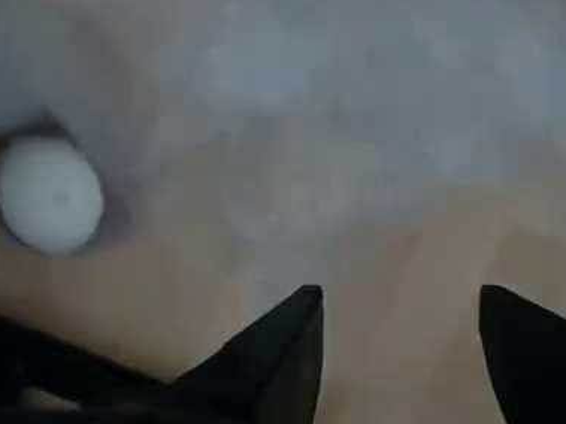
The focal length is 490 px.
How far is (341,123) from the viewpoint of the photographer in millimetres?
255

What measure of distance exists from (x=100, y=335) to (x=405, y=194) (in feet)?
0.606

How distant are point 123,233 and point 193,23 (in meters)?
0.117

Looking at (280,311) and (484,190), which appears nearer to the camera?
(280,311)

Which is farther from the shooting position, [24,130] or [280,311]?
[24,130]

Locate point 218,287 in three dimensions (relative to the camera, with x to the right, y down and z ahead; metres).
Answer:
(-0.034, 0.041, 0.271)

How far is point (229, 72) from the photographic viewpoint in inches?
10.22

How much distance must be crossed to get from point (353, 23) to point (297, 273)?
0.136m

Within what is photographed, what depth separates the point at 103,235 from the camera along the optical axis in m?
0.276

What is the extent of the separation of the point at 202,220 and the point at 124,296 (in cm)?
6.1

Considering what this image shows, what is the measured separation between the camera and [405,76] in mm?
249

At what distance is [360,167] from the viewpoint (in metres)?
0.256

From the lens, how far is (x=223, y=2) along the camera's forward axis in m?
0.257

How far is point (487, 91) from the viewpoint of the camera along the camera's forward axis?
0.244m

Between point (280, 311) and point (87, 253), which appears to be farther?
point (87, 253)

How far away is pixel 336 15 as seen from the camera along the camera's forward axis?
25.0 centimetres

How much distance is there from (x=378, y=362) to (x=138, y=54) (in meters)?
0.209

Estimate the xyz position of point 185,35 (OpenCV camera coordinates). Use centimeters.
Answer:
(-4.9, -9.1, 26.1)

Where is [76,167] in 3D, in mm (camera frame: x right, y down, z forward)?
(-97, -21, 249)

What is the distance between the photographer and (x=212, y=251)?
10.62 inches

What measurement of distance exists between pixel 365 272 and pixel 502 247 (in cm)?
7.7
